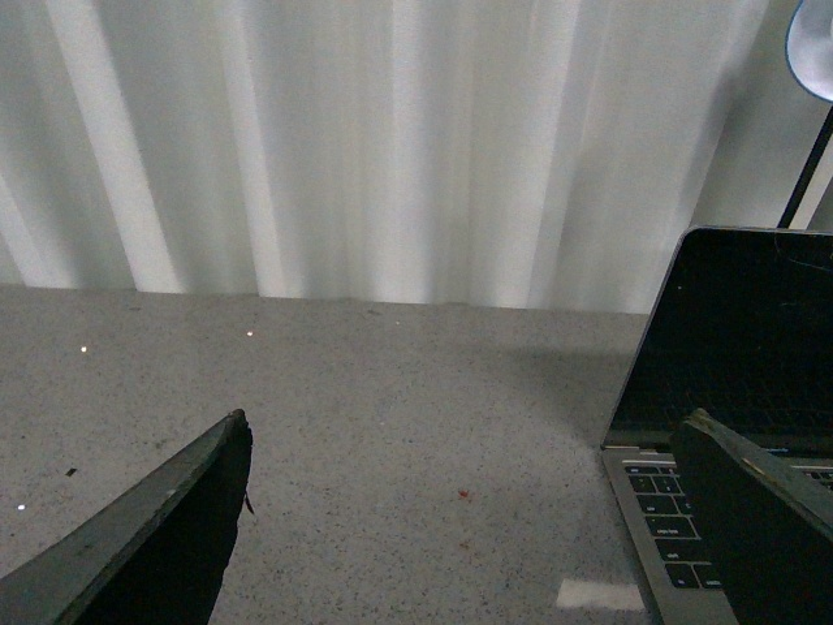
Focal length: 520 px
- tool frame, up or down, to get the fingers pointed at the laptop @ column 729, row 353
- down
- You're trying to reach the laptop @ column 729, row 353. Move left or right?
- right
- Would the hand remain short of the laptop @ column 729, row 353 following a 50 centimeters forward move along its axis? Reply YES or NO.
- NO
